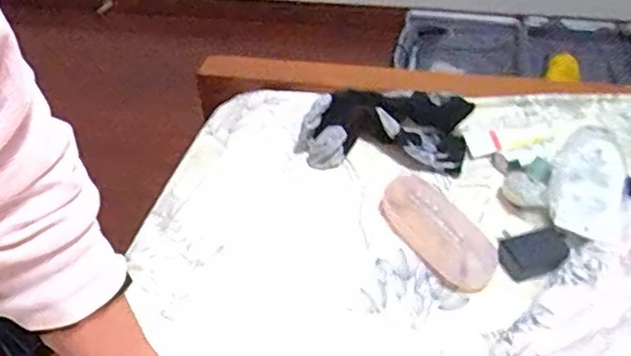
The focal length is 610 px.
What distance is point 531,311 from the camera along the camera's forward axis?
1.911ft

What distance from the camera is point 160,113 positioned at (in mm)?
1036

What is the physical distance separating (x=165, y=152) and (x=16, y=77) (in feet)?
2.410

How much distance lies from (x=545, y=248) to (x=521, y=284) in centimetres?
5.2

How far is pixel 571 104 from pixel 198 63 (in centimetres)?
58.8

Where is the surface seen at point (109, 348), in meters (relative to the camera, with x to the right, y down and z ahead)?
(-0.140, 0.116, 0.414)

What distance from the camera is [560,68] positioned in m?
1.921

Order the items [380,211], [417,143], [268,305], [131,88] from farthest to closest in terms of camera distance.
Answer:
[131,88], [417,143], [380,211], [268,305]

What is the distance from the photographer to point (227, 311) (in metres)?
0.610

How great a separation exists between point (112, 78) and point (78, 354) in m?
0.755

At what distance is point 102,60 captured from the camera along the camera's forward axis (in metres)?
1.074

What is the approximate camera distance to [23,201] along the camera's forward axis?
13.39 inches

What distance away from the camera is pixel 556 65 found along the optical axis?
1916mm

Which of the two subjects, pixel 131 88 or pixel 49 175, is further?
pixel 131 88

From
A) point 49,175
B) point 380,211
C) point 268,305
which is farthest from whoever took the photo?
point 380,211

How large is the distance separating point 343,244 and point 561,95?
45.1cm

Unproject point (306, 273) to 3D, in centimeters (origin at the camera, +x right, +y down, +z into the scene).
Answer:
(-0.9, 10.1, 64.4)

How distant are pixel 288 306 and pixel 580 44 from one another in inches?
91.65

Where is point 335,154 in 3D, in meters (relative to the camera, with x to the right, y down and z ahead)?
(0.025, -0.030, 0.772)

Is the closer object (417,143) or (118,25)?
(417,143)

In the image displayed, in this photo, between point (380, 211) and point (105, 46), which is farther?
point (105, 46)

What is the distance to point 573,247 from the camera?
65.9 cm

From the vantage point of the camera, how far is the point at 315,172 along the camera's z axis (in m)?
0.783
